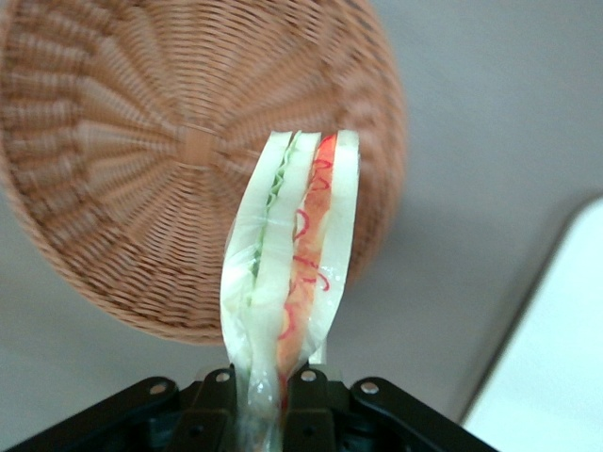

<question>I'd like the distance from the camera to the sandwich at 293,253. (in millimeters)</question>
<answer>143 millimetres, roughly.</answer>
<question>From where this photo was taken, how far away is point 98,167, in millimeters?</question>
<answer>About 299 millimetres.</answer>
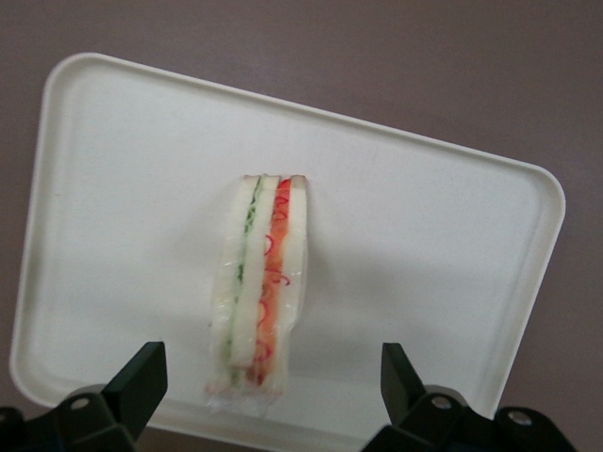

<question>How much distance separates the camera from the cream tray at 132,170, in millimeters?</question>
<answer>Around 266 millimetres.</answer>
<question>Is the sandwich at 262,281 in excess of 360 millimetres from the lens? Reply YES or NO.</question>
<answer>NO</answer>
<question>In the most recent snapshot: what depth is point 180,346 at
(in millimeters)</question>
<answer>I'd say 289 millimetres.</answer>
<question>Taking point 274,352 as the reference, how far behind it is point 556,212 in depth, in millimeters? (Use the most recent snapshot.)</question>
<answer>Approximately 84 millimetres.</answer>
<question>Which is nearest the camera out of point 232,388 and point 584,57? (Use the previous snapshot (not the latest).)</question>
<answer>The closer one is point 232,388.</answer>
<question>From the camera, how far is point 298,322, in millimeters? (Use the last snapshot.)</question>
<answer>Approximately 287 millimetres.</answer>
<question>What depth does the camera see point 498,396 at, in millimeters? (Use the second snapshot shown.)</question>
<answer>It's roughly 297 millimetres from the lens.</answer>
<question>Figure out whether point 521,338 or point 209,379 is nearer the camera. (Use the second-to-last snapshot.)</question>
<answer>Looks like point 209,379.</answer>
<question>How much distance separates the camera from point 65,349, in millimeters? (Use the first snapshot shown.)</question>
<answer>Estimated at 373 millimetres.</answer>
